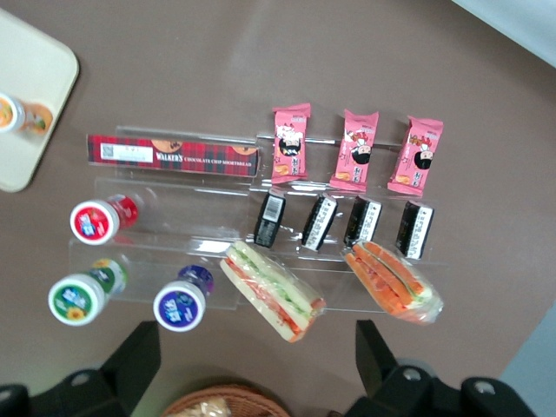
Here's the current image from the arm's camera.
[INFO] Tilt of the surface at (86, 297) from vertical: 85°
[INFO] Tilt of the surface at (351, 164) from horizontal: 3°
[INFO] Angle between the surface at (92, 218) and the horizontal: 3°
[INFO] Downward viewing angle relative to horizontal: 82°
